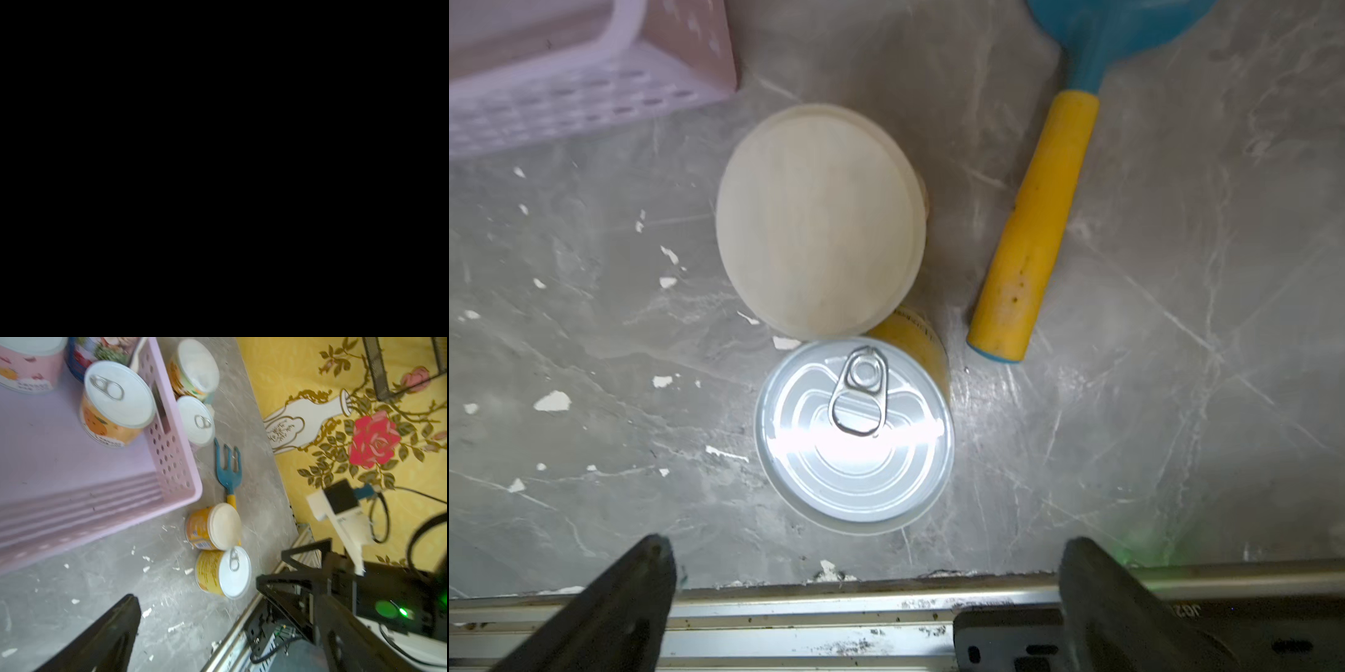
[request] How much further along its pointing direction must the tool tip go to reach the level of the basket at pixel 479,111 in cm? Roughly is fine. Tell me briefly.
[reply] Estimated 10 cm.
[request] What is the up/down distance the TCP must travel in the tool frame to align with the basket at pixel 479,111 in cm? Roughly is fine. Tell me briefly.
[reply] Looks like 8 cm up.
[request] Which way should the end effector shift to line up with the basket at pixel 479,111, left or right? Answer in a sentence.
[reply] I'm going with left.
